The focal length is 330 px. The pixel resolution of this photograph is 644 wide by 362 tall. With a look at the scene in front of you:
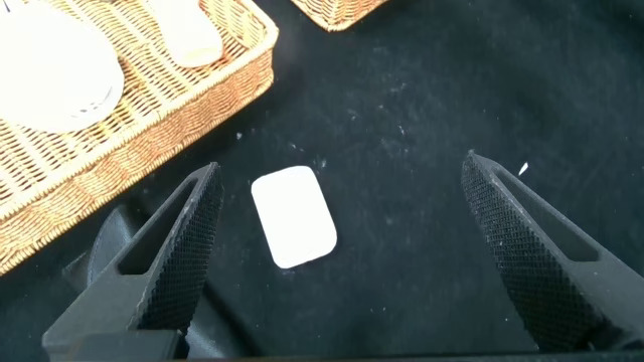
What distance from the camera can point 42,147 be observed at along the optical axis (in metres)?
0.29

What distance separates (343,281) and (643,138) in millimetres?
439

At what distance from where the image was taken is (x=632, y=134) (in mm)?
415

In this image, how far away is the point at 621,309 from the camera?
0.06 metres

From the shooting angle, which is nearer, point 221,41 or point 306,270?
point 306,270

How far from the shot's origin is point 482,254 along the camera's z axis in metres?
0.32

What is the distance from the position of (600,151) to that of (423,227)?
0.27 m

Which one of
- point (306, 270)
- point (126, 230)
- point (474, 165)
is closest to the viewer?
point (474, 165)

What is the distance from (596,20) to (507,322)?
0.49 meters

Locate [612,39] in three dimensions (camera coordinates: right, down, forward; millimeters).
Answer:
(441, -209, 480)

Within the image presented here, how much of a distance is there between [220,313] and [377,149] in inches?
8.67

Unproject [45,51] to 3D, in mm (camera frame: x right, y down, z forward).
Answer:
(-231, -110, 275)

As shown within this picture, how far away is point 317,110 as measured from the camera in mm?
358

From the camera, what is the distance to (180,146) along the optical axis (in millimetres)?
310

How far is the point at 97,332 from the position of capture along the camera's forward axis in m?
0.06

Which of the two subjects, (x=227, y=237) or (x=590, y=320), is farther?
(x=227, y=237)

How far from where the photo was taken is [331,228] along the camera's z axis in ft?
0.95

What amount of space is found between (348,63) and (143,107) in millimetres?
231

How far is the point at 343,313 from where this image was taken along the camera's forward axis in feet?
0.93

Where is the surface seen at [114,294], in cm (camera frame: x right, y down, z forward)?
(-4.4, 2.5, 7.0)

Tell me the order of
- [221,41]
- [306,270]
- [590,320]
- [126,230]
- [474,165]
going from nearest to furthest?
[590,320]
[474,165]
[126,230]
[306,270]
[221,41]

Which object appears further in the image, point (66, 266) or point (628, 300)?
point (66, 266)

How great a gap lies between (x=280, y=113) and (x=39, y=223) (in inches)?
8.94
